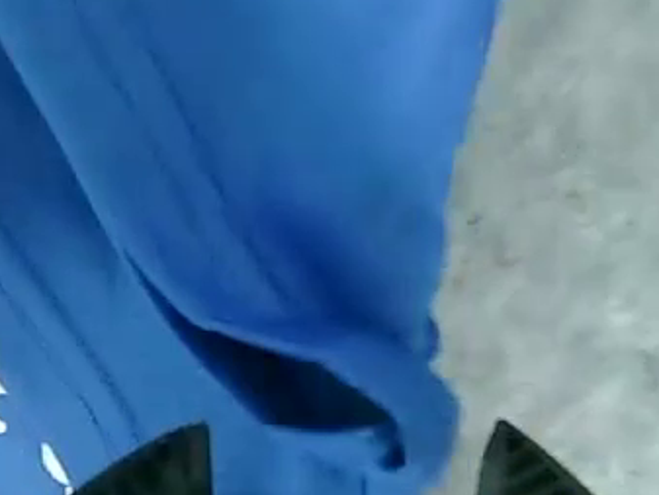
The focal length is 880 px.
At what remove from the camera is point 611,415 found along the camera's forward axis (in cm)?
17.4

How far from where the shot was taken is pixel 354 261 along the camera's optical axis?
0.483 ft

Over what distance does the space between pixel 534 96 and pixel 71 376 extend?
0.312 feet

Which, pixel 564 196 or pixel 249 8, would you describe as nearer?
pixel 249 8

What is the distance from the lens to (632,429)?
0.175 metres

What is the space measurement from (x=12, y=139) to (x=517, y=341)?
3.85 inches

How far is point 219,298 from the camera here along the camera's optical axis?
0.147 m

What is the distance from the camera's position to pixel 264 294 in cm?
14.9

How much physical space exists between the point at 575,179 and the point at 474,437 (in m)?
0.053

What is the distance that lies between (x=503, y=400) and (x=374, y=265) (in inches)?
1.77

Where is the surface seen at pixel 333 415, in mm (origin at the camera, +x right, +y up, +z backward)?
(1, -29, -149)

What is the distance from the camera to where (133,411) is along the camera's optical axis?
15.8 centimetres

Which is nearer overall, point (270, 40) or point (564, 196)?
point (270, 40)

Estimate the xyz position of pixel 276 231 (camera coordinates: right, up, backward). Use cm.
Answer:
(-0.9, 0.3, -15.0)

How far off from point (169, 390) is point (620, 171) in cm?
8.9

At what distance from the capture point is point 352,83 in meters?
0.140

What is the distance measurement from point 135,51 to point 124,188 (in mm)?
22

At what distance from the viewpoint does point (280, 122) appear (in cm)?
14.4

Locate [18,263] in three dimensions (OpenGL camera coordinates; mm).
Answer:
(-53, -3, -147)

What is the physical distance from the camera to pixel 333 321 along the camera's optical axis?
146 mm

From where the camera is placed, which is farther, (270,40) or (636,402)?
(636,402)
